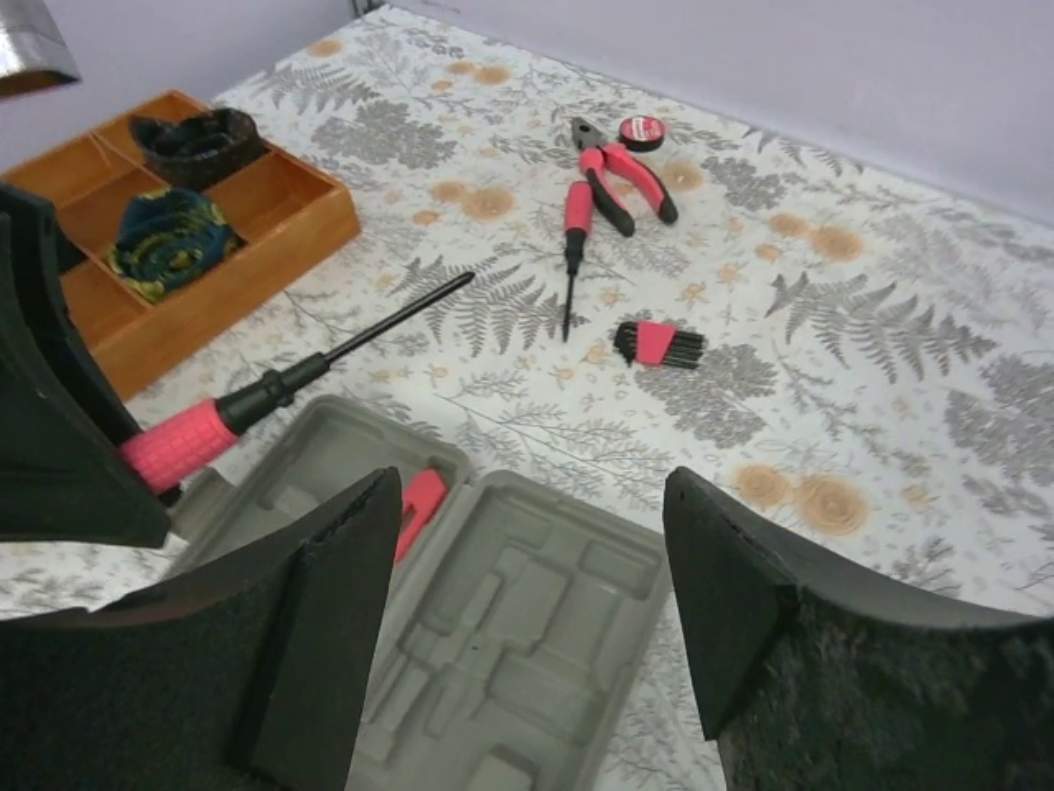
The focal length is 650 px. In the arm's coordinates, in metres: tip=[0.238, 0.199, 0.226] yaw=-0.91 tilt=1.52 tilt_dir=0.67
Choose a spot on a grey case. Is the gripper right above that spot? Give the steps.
Grey case: pixel (529, 594)
Going straight down, the gripper lands at: (557, 696)
Error right in the image ≈ -0.013 m
Error up in the image ≈ 0.048 m
Image right, in the arm's axes = (cos(yaw), sin(yaw)) = (cos(-0.91), sin(-0.91)) = (0.614, -0.790)
Image up, in the arm's axes = (-sin(yaw), cos(yaw)) = (0.790, 0.614)
Move = error right × image right + error up × image up = -0.013 × (0.614, -0.790) + 0.048 × (0.790, 0.614) = (0.030, 0.040) m
Target = tip + move = (0.238, 0.199) + (0.030, 0.040) = (0.268, 0.239) m
Length of the move = √(0.030² + 0.040²) = 0.050 m
Lined up (within 0.02 m)? 0.050 ≥ 0.02, so no
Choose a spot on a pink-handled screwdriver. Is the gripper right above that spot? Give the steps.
Pink-handled screwdriver: pixel (170, 452)
Going straight down, the gripper lands at: (557, 696)
Error right in the image ≈ -0.131 m
Error up in the image ≈ 0.046 m
Image right, in the arm's axes = (cos(yaw), sin(yaw)) = (cos(-0.91), sin(-0.91)) = (0.614, -0.790)
Image up, in the arm's axes = (-sin(yaw), cos(yaw)) = (0.790, 0.614)
Move = error right × image right + error up × image up = -0.131 × (0.614, -0.790) + 0.046 × (0.790, 0.614) = (-0.044, 0.132) m
Target = tip + move = (0.238, 0.199) + (-0.044, 0.132) = (0.194, 0.331) m
Length of the move = √((-0.044)² + 0.132²) = 0.139 m
Lined up (within 0.02 m)? 0.139 ≥ 0.02, so no
